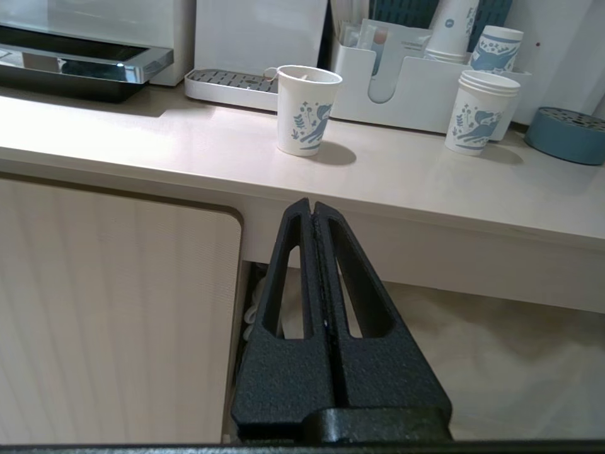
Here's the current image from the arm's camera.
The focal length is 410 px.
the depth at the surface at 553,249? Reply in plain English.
I'd say 45.4 cm.

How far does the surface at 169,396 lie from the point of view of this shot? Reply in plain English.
The depth is 60.4 cm.

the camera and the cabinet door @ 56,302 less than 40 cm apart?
no

